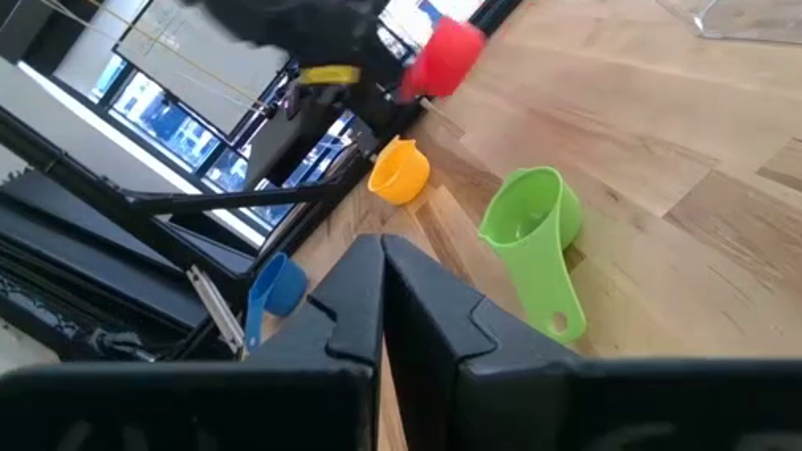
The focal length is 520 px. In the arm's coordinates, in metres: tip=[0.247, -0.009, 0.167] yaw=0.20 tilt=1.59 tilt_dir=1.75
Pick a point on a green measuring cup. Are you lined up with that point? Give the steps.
Green measuring cup: at (535, 205)
Where the gripper would land if lowered straight down: below the image
Offset right in the image: about 0.018 m
Offset up in the image: about 0.243 m
Image right, in the arm's axes = (cos(yaw), sin(yaw)) = (cos(0.20), sin(0.20)) = (0.980, 0.199)
Image up, in the arm's axes = (-sin(yaw), cos(yaw)) = (-0.199, 0.980)
Move = offset right * image right + offset up * image up = 0.018 * (0.980, 0.199) + 0.243 * (-0.199, 0.980) = (-0.031, 0.242) m
Target = tip + move = (0.247, -0.009) + (-0.031, 0.242) = (0.216, 0.233) m
Length of the move = sqrt((-0.031)^2 + 0.242^2) = 0.244 m
Lined up (within 0.02 m)? 0.244 >= 0.02, so no
